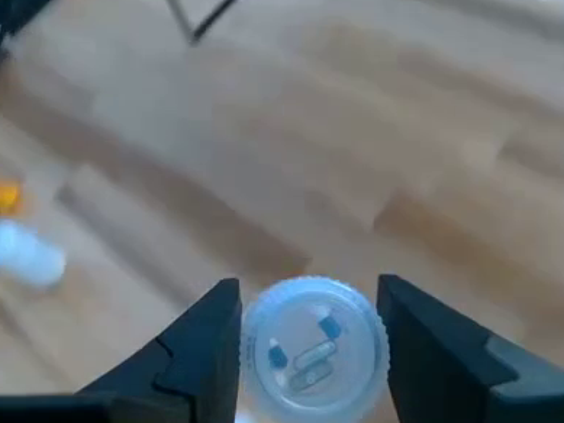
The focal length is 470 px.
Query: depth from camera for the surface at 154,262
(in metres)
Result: 0.365 m.
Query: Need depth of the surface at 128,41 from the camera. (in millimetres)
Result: Roughly 485 mm.
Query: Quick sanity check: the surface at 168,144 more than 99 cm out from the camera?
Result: No
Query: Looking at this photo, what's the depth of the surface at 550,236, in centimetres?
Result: About 31.3 cm from the camera.
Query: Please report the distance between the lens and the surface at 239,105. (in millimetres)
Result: Approximately 416 mm.
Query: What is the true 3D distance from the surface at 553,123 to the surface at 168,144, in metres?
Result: It comes to 0.305 m.
